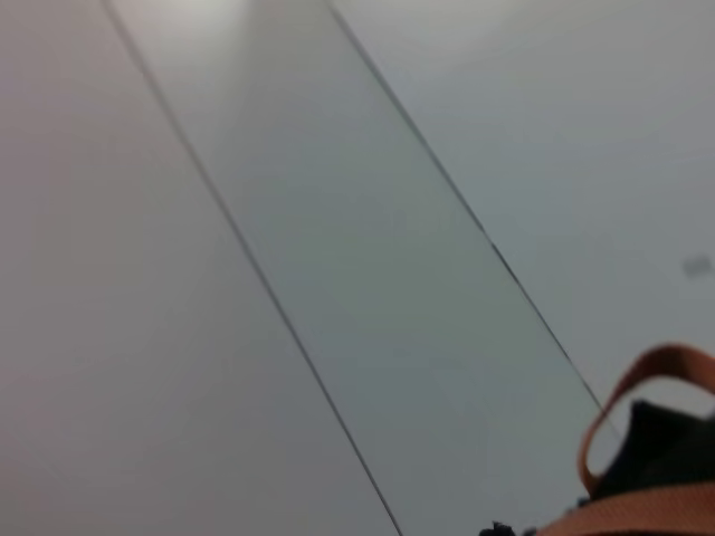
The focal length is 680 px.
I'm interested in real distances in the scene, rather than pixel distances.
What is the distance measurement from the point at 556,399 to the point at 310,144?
455 millimetres

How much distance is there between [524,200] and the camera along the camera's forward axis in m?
0.942

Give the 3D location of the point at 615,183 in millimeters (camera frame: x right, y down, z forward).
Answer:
(338, -112, 875)

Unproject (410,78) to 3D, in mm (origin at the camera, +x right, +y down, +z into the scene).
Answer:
(91, -290, 1026)

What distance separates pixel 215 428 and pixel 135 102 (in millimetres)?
386

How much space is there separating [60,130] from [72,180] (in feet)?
0.209

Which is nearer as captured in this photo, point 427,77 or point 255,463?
point 255,463

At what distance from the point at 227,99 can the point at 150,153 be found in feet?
0.459

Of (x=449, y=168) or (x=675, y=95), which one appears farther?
(x=449, y=168)

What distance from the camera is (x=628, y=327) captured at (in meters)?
0.879

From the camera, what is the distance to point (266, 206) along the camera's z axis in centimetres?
78.8

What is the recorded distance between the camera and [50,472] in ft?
1.904

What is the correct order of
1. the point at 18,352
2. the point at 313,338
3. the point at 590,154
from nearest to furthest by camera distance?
the point at 18,352, the point at 313,338, the point at 590,154

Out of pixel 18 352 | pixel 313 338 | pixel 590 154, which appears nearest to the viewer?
pixel 18 352

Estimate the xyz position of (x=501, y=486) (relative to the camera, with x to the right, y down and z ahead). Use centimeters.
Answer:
(16.2, 23.1, 73.5)

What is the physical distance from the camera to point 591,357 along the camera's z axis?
0.908m

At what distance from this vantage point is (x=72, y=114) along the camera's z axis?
29.22 inches

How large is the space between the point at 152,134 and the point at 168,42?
0.148 m

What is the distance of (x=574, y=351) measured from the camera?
920mm

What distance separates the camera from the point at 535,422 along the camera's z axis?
823 mm

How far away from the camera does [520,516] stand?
0.726 metres

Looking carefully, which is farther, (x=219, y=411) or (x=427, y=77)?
(x=427, y=77)

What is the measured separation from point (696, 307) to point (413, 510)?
0.439m
